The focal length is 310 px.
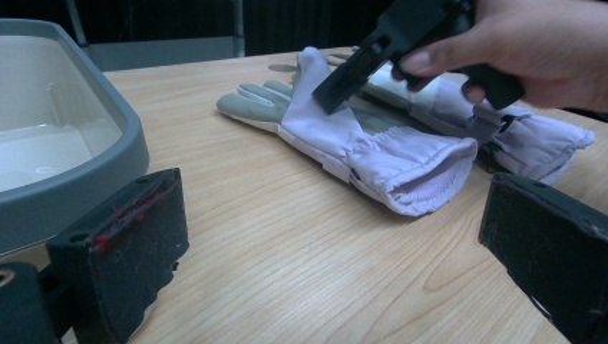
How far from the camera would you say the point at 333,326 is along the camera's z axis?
0.482 ft

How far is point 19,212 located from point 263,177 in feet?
0.58

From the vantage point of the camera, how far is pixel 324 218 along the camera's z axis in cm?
21.0

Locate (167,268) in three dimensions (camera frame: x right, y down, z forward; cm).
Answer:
(-3.5, 2.4, 7.8)

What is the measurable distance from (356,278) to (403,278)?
0.03 m

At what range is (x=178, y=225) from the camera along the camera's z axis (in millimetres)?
84

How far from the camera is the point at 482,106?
0.901ft

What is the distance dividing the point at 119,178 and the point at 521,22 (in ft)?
0.75

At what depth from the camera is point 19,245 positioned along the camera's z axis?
77mm

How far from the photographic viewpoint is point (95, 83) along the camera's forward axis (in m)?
0.15

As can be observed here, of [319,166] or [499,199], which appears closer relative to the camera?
[499,199]

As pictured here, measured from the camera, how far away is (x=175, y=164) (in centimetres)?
25.2

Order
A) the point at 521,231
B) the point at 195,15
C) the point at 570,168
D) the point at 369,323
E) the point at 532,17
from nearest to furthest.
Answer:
the point at 521,231, the point at 369,323, the point at 532,17, the point at 570,168, the point at 195,15

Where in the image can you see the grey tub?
(63, 144)

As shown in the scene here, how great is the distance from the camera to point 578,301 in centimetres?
6.1

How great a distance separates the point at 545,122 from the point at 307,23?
5.385 ft

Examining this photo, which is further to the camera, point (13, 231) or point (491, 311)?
point (491, 311)

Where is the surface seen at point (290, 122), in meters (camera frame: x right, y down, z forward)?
(-0.012, -0.044, 0.275)
